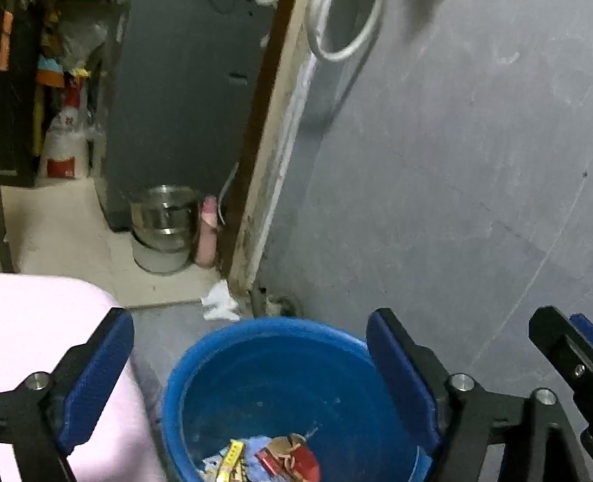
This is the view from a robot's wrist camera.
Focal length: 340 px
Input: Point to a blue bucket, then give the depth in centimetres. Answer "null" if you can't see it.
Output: [190, 378], 28.6cm
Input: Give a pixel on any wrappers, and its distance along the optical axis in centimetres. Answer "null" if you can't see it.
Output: [269, 481], 39.1cm
